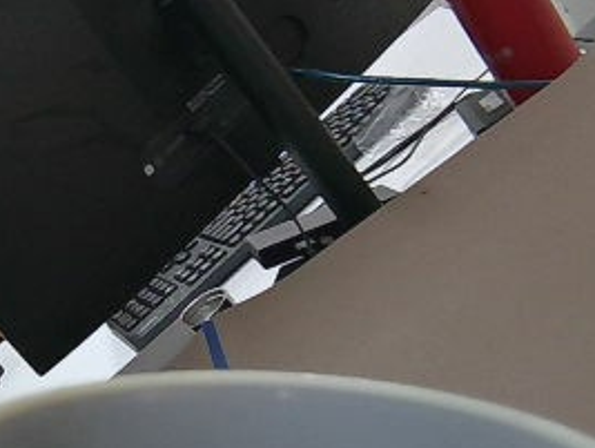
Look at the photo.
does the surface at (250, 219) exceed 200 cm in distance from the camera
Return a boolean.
false

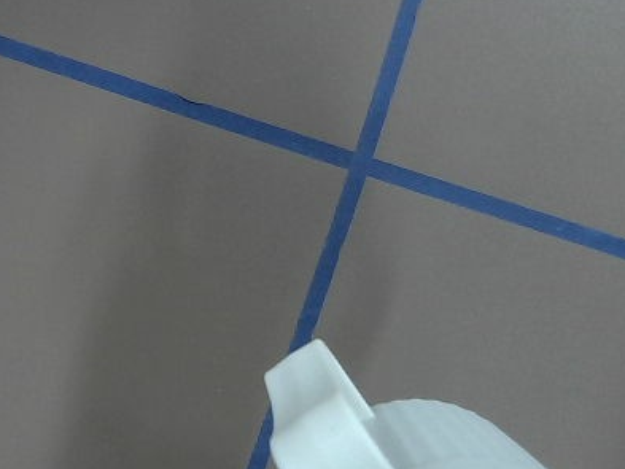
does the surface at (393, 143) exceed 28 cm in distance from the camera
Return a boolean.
true

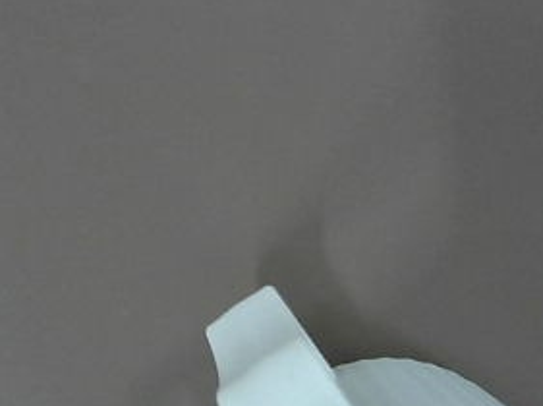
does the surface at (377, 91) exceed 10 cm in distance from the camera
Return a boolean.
true

